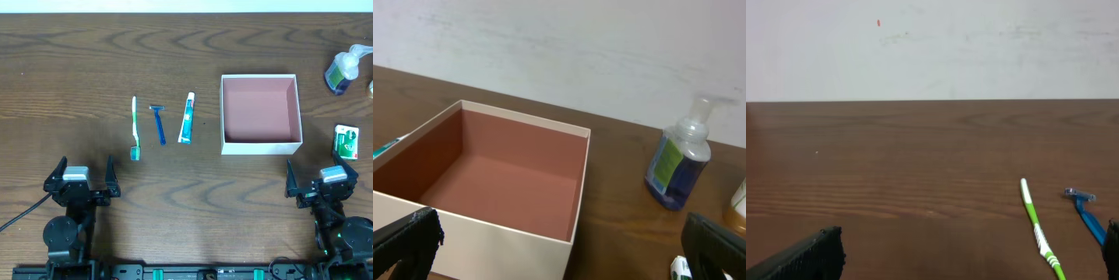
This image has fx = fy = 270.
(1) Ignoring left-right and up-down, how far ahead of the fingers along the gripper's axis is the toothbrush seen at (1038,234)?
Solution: Approx. 5.7 inches
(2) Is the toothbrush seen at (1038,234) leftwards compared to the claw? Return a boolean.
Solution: False
